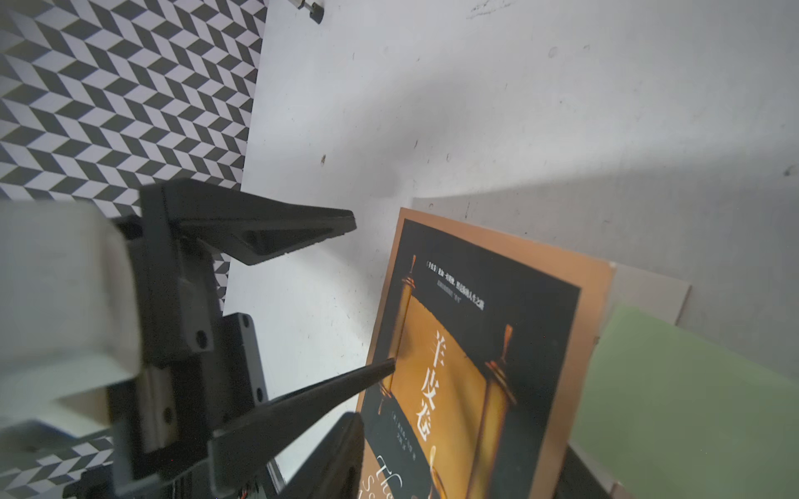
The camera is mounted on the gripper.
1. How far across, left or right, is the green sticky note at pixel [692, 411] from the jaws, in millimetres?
right by 91 mm
